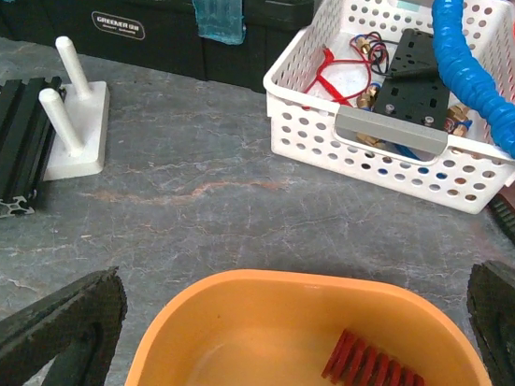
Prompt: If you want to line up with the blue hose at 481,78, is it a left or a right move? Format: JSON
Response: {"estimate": "right"}

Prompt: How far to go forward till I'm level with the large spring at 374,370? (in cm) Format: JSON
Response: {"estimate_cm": 5.6}

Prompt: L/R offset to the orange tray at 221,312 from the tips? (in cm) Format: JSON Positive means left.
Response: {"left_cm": 3.7}

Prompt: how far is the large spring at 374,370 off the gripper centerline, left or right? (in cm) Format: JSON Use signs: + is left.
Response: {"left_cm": -4.9}

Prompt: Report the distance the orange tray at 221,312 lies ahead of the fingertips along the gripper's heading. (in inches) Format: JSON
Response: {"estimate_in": 2.8}

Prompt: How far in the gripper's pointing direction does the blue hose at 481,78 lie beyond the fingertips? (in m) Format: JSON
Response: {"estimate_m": 0.189}

